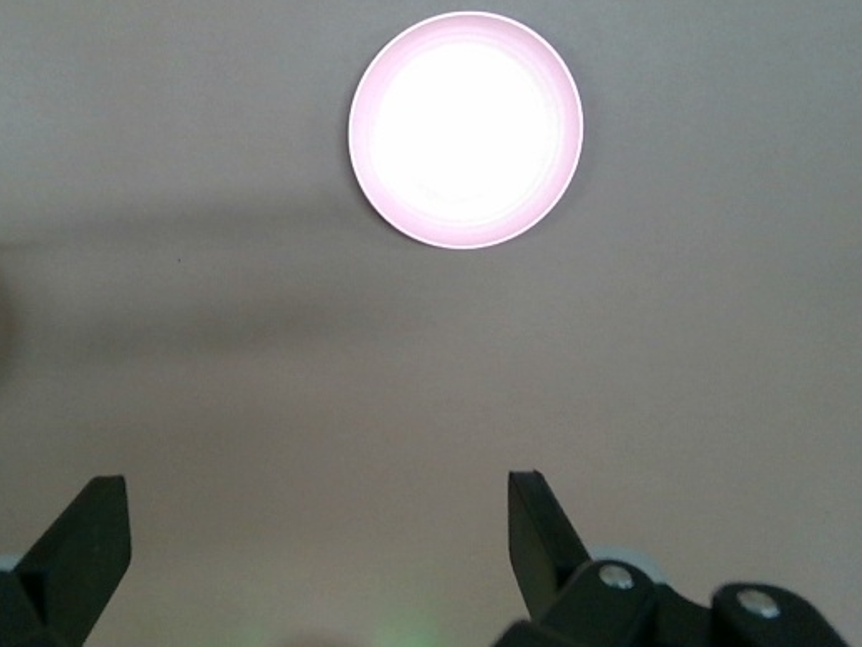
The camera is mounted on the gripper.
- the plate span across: 20 centimetres.
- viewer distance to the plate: 55 centimetres.
